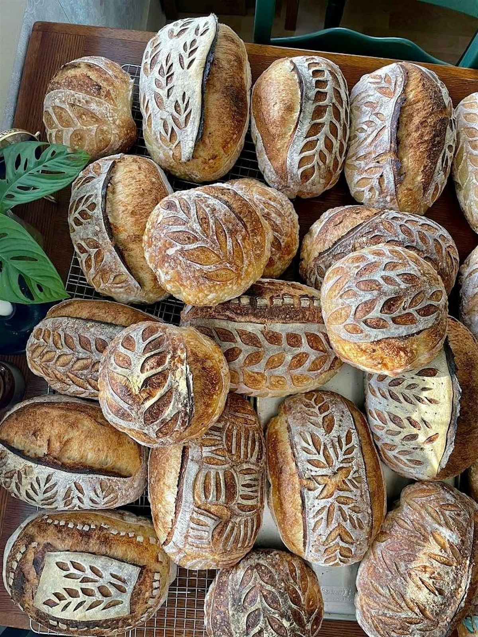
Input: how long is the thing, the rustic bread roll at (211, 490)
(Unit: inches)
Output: Around 9.4 in, longest side.
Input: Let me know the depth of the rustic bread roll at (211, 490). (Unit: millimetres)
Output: 1008 mm, roughly.
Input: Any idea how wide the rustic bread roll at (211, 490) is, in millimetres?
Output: Roughly 158 mm.
